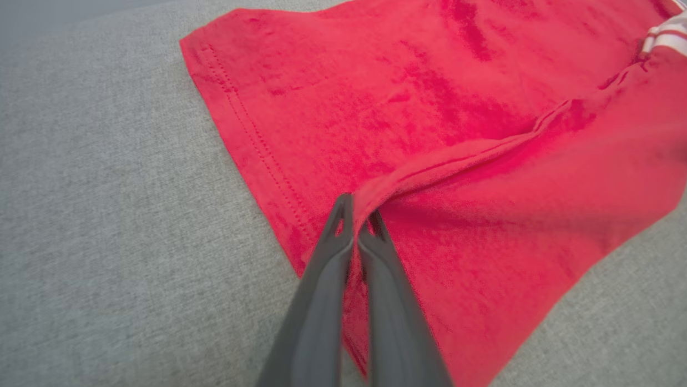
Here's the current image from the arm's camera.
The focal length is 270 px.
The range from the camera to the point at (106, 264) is 4 inches.
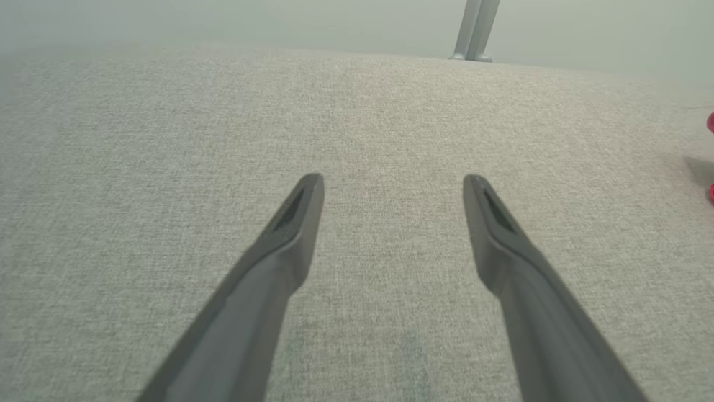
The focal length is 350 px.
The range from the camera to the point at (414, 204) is 8 inches.
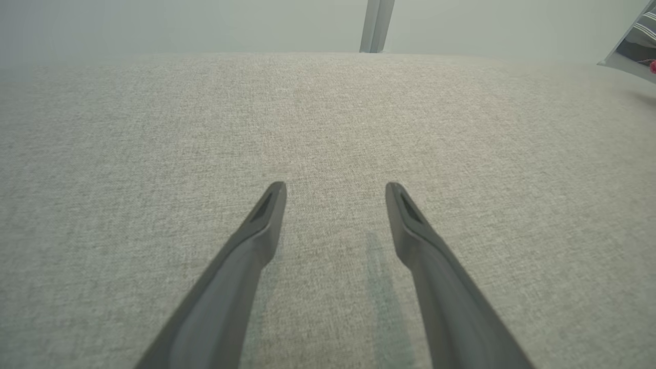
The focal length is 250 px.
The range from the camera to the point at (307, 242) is 5 inches.
